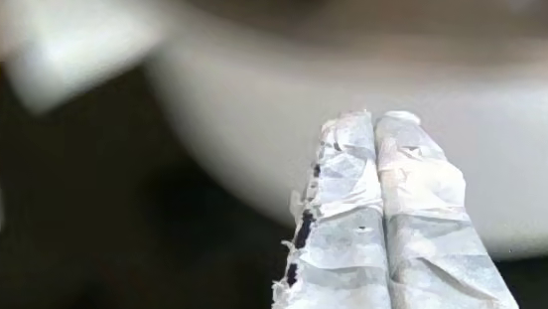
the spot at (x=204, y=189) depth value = 12 inches.
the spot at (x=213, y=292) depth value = 11 inches.
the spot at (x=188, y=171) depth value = 12 inches.
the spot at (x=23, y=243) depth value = 12 inches.
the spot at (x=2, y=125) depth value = 15 inches.
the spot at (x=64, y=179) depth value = 13 inches.
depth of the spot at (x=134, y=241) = 12 inches.
